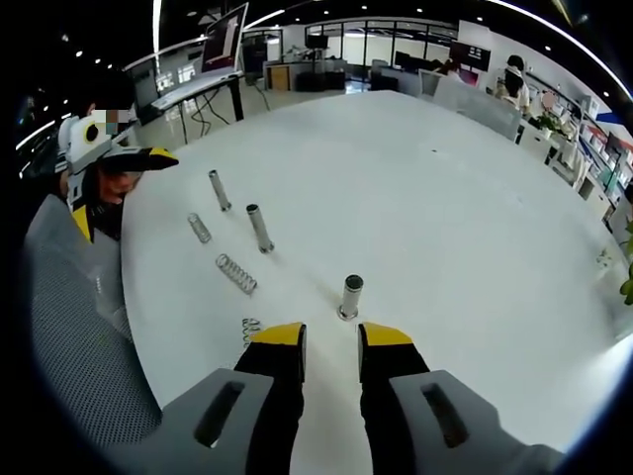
**Question:** How much distance separates the camera from the spot at pixel column 262, row 237 in centimetres? Leave out the unit.
**Answer:** 20.3

**Question:** Is it more than 20 cm from the camera to the spot at pixel column 398, row 179?
**Answer:** Yep.

**Question:** What's the straight distance from the spot at pixel column 166, row 314 over to the spot at pixel column 377, row 75 in centimetres? Leave out the unit.
**Answer:** 434.4

**Question:** Measure how far the spot at pixel column 447, row 214 and the spot at pixel column 262, row 237 are from each other. I need it in centimetres. Leave out the unit.
**Answer:** 23.6

**Question:** The spot at pixel column 166, row 314 or the spot at pixel column 308, row 217, which one's closer?
**Answer:** spot at pixel column 166, row 314

**Question:** Depth of the spot at pixel column 339, row 123 from the viewer in centimetres? Leave out the unit.
**Answer:** 47.5

